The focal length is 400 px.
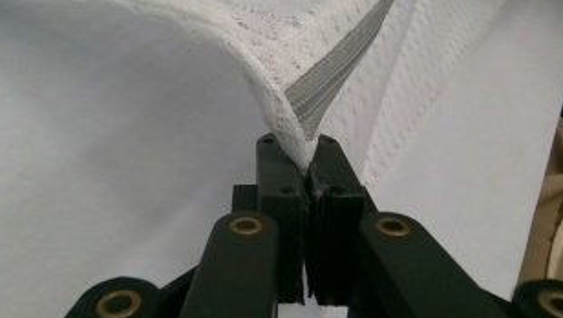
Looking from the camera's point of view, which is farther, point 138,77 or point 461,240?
point 461,240

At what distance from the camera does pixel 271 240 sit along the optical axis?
71 mm

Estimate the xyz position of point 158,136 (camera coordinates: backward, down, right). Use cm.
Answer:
(-13.1, -0.8, -4.2)

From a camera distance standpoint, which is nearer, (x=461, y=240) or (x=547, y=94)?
(x=461, y=240)

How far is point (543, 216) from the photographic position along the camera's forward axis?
0.851 feet

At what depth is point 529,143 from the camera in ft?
0.808

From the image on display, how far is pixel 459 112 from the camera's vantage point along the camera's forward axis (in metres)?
0.222

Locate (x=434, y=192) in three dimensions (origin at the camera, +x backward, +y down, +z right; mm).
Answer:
(-191, 16, 71)

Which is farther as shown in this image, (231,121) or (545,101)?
(545,101)

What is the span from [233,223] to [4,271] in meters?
0.069

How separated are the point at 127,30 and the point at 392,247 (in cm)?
11.7

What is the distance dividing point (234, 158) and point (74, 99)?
0.185ft

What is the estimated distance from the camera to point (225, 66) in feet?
0.503

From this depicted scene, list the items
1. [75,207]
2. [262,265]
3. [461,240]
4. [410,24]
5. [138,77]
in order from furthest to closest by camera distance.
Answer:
1. [410,24]
2. [461,240]
3. [138,77]
4. [75,207]
5. [262,265]

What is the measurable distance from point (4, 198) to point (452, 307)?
0.365 feet

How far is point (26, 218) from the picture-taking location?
105mm

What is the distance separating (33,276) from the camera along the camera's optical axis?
0.101m

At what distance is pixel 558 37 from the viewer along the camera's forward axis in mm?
313

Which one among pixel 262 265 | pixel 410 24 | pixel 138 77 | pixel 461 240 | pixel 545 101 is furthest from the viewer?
pixel 545 101

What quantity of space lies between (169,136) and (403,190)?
0.348ft

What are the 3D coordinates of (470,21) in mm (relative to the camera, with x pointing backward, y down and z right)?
(-258, -87, 119)

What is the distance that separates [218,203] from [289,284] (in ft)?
0.188

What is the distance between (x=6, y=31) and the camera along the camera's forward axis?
0.118 metres
